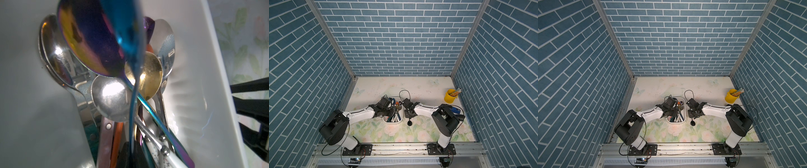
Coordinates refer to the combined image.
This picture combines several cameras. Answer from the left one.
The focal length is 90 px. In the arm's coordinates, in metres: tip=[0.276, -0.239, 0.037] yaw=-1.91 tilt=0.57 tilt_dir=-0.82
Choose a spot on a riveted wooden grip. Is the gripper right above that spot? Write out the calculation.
Riveted wooden grip: at (107, 131)
Spot straight below the gripper: (126, 132)
Gap right in the picture: about -0.023 m
Gap up in the picture: about 0.013 m
Picture right, in the arm's axes = (cos(yaw), sin(yaw)) = (cos(-1.91), sin(-1.91)) = (-0.333, -0.943)
Picture up, in the arm's axes = (-sin(yaw), cos(yaw)) = (0.943, -0.333)
Move = gap right * picture right + gap up * picture up = -0.023 * (-0.333, -0.943) + 0.013 * (0.943, -0.333) = (0.020, 0.017) m
New position = tip + move = (0.276, -0.239) + (0.020, 0.017) = (0.296, -0.222) m
Distance to move = sqrt(0.020^2 + 0.017^2) = 0.026 m
Lined up (within 0.02 m)? 0.026 >= 0.02, so no
